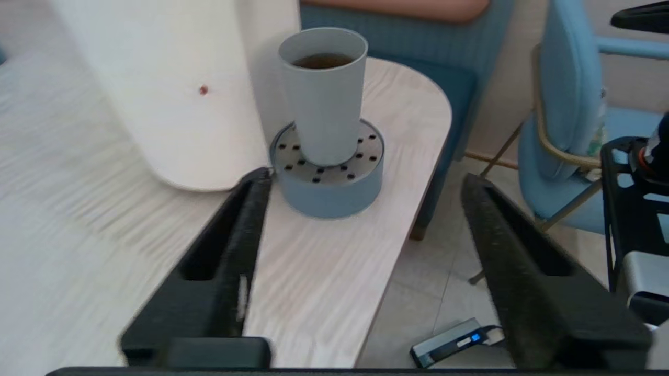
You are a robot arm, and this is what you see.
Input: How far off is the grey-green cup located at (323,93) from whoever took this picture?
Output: 28.0 cm.
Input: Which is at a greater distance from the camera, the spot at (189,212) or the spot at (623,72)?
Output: The spot at (623,72).
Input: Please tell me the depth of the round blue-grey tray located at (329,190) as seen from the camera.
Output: 33.4 cm.
